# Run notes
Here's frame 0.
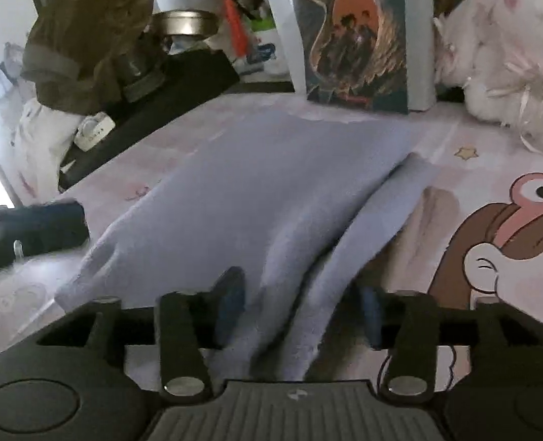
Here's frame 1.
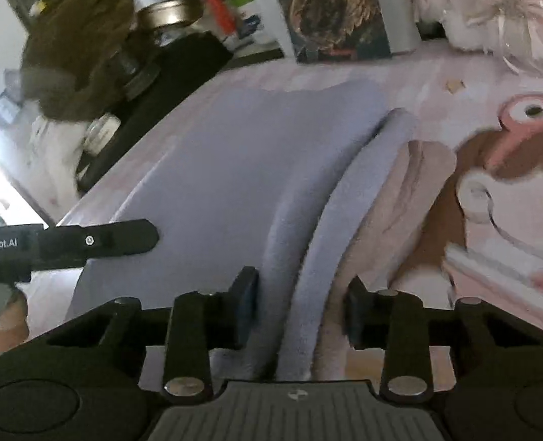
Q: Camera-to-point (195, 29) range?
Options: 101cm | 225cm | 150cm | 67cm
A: 67cm
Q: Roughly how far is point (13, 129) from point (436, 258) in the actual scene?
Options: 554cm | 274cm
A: 274cm
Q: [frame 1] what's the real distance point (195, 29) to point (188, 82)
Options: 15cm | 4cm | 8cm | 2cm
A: 15cm
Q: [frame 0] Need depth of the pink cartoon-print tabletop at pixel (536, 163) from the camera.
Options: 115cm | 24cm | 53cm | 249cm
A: 24cm
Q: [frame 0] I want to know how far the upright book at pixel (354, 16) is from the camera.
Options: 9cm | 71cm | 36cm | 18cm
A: 36cm
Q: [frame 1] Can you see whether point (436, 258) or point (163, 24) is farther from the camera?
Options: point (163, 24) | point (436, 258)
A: point (163, 24)
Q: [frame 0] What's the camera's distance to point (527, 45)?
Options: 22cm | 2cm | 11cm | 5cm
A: 22cm
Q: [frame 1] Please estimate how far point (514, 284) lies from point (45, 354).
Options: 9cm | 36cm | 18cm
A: 18cm
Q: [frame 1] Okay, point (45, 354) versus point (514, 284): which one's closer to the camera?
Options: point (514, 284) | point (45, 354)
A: point (45, 354)
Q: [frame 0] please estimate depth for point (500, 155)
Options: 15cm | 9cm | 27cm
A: 27cm
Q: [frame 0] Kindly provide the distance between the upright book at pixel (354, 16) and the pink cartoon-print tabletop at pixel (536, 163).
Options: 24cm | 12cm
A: 24cm
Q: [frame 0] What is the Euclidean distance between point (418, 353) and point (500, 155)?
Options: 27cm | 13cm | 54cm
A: 27cm
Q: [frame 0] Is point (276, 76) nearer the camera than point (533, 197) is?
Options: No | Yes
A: No
